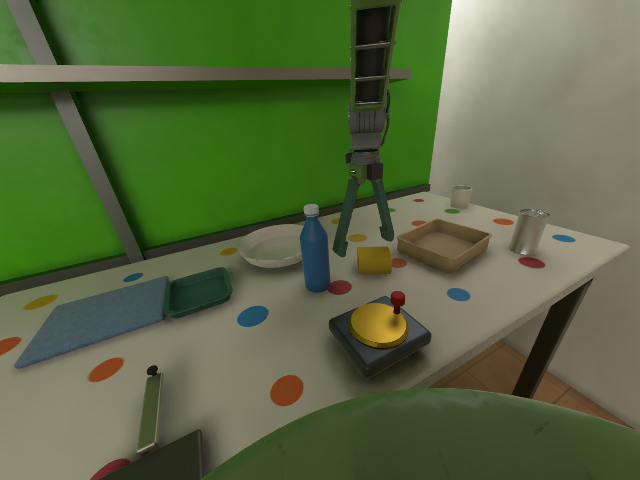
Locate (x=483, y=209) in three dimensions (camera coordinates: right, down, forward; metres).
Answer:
(0.703, -0.131, 1.061)

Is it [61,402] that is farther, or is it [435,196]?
[435,196]

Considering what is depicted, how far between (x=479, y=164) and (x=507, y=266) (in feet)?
2.81

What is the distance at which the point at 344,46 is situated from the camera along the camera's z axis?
0.96 meters

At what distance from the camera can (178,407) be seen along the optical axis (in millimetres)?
395

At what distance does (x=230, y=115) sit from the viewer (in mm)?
870

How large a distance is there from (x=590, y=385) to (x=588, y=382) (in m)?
0.01

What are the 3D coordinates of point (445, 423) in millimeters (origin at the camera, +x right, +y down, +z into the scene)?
(57, 83, 111)

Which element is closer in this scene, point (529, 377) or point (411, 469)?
point (411, 469)

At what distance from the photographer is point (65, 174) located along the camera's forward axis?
0.73 metres

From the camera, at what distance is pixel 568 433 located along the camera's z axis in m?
0.10

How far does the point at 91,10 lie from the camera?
64.3 centimetres

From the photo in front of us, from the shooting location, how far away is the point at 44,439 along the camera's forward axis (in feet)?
1.20

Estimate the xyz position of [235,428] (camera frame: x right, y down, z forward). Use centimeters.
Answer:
(-12.4, 27.7, 36.2)

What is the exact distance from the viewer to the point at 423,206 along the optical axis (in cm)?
114.4

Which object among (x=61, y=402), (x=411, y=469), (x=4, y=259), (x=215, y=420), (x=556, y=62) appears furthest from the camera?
(x=556, y=62)

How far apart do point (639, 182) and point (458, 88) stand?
84.1 cm

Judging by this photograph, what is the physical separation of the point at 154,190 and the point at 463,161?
149.7 centimetres

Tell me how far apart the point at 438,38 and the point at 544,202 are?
0.88 metres

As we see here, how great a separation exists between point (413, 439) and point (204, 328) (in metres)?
0.54

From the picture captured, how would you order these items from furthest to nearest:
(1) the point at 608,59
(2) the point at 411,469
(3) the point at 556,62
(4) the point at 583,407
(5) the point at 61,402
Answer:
(4) the point at 583,407, (3) the point at 556,62, (1) the point at 608,59, (5) the point at 61,402, (2) the point at 411,469

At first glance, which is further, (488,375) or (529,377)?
(488,375)

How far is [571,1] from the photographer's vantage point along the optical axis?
2.890 ft
